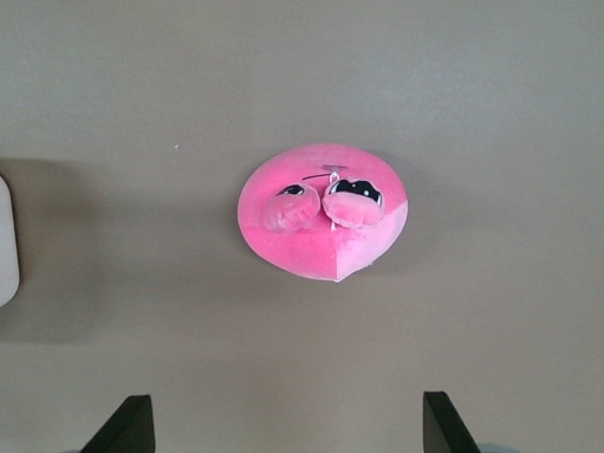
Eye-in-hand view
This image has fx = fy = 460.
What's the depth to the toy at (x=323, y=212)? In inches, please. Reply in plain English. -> It's about 17.2 inches away.
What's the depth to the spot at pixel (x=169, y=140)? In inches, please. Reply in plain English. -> It's about 23.3 inches away.
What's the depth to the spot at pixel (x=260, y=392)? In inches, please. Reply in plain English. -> It's about 25.6 inches away.
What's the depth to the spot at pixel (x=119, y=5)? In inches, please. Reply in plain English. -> It's about 22.3 inches away.
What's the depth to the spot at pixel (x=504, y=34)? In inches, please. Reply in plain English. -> It's about 21.1 inches away.
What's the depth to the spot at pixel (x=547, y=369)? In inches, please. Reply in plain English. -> It's about 24.1 inches away.
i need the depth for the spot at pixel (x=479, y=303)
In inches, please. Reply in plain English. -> Around 23.7 inches.
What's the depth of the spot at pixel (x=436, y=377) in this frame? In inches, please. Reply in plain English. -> Estimated at 24.6 inches.
